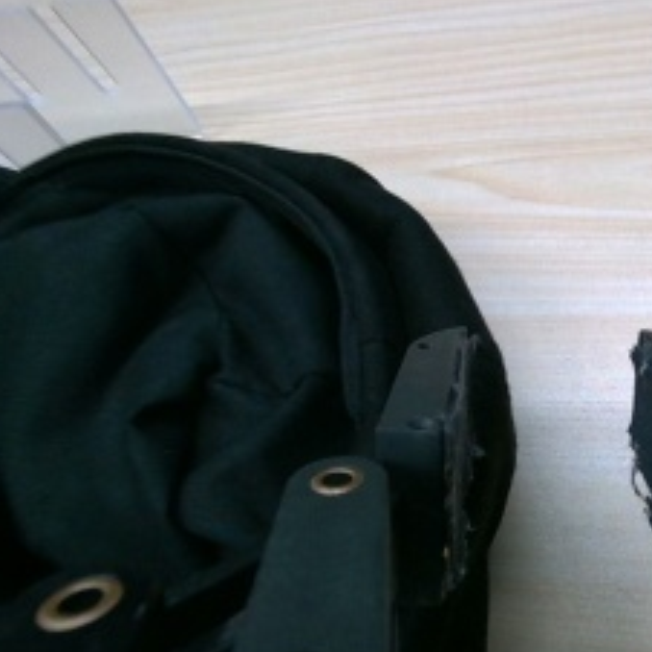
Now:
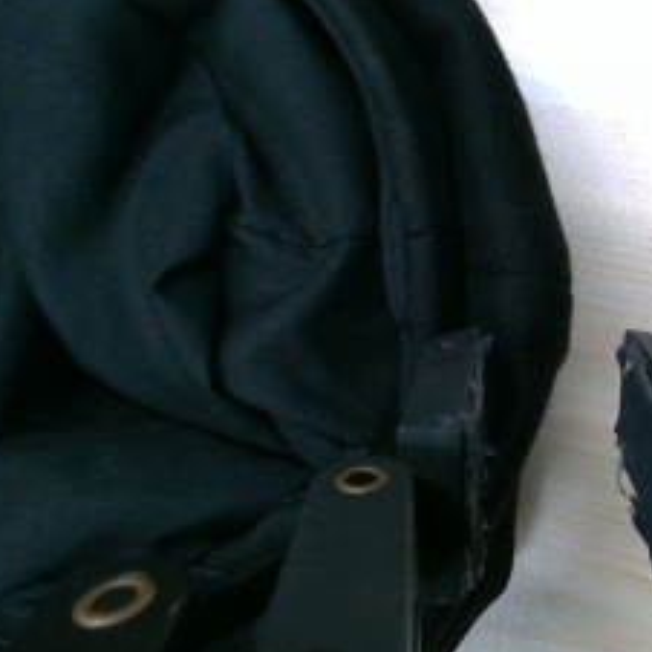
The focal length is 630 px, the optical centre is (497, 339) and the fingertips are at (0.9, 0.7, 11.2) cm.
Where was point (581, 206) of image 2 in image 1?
[527, 385]
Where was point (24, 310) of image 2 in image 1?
out of view
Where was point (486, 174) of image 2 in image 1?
[425, 295]
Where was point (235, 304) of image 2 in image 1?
[202, 448]
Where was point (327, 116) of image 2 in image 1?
[299, 289]
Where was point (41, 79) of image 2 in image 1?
[72, 287]
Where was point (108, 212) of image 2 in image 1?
[100, 391]
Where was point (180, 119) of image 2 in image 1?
[179, 313]
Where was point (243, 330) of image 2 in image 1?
[207, 463]
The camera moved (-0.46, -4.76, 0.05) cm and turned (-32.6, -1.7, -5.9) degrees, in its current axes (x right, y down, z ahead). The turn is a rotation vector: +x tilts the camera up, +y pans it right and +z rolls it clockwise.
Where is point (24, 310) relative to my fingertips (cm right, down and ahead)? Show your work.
Same point in image 1: out of view, so can't triangulate
Estimated depth ≈ 12.0 cm
Right of the camera = (x − centre x) × depth / focal length = (24 − 497) × 12.0 / 630 = -9.0 cm
Down from the camera = (y − centre y) × depth / focal length = (310 − 339) × 12.0 / 630 = -0.6 cm
Offset = (right, down, depth) − fingertips = (-9.0, -0.6, 12.0) − (0.9, 0.7, 11.2) = (-9.9, -1.3, 0.8) cm
Between the fingers? no
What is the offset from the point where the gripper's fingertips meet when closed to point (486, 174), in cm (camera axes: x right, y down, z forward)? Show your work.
Same point in image 1: (425, 295)
Lens distortion: small
Without the rotation = (425, 295) rotated by (32.6, 1.7, 5.9) degrees = (457, -136)
Parallax in y = -136 − 174 = -310 px
Pixels from centre = -136 − 339 = -475 px
Depth = (focal length × move down − pixels from centre × move ahead) / parallax = (630 × (-4.76) − (-475) × 0.05) / (-310) = (-2998.8 − (-23.75)) / (-310) = -2975.05 / (-310) = 9.6 cm
Right of the camera = (x − centre x) × depth / focal length = (486 − 497) × 9.6 / 630 = -0.2 cm
Down from the camera = (y − centre y) × depth / focal length = (174 − 339) × 9.6 / 630 = -2.5 cm
Offset = (right, down, depth) − fingertips = (-0.2, -2.5, 9.6) − (0.9, 0.7, 11.2) = (-1.1, -3.2, -1.6) cm
Between the fingers? no
